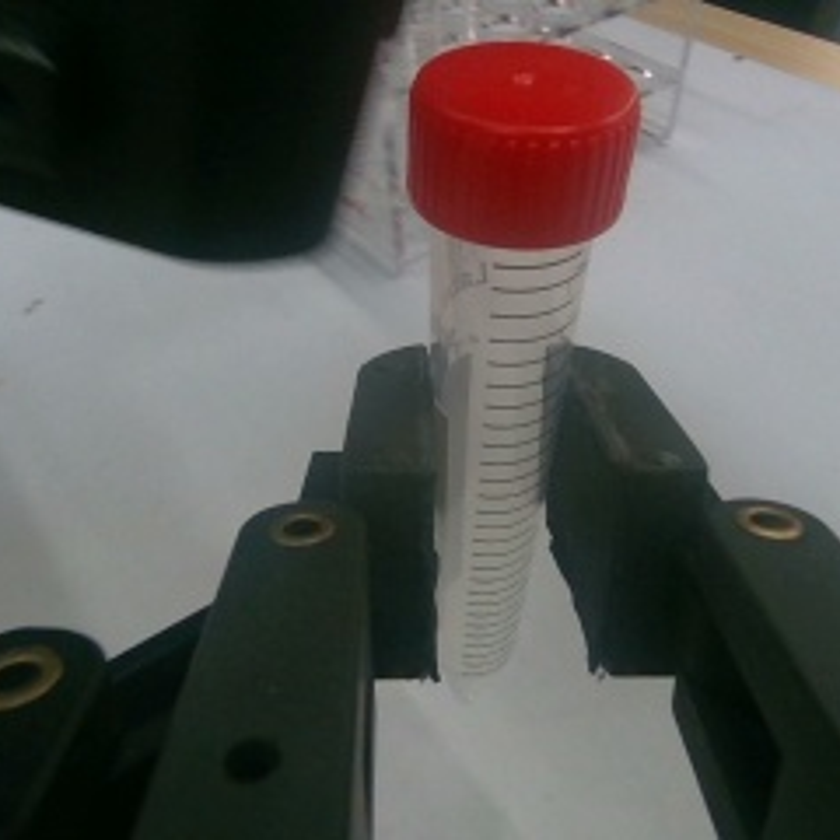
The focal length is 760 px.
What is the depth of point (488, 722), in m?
0.172
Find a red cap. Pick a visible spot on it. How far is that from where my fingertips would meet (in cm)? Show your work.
Where the fingertips would meet: pixel (497, 464), depth ~ 11.2 cm
Red cap: pixel (523, 106), depth ~ 5.6 cm
Ahead = object depth - fingertip depth = 5.6 - 11.2 = -5.6 cm
Right of the fingertips ~ -0.2 cm
Down from the fingertips ~ -3.0 cm
Straight-line distance = sqrt(ahead**2 + right**2 + down**2) = sqrt((-5.6)**2 + (-0.2)**2 + (-3.0)**2) = 6.4 cm
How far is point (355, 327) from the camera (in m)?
0.265
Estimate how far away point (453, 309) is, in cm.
6.9
